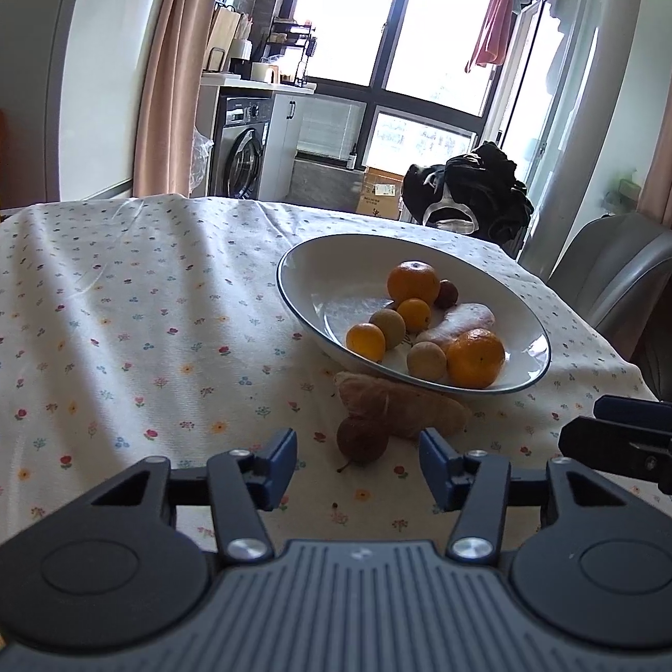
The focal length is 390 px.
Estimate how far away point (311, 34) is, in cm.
203.1
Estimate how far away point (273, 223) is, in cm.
43.0
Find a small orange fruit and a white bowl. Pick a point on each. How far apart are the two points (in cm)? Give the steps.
Small orange fruit: at (477, 353), depth: about 23.1 cm
White bowl: at (331, 278), depth: about 30.7 cm
Gap across the image: about 11.2 cm
Depth gap = 30.7 - 23.1 = 7.6 cm
Total distance = sqrt(gap across the image^2 + depth gap^2) = sqrt(11.2^2 + 7.6^2) = 13.5 cm
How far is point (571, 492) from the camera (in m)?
0.074
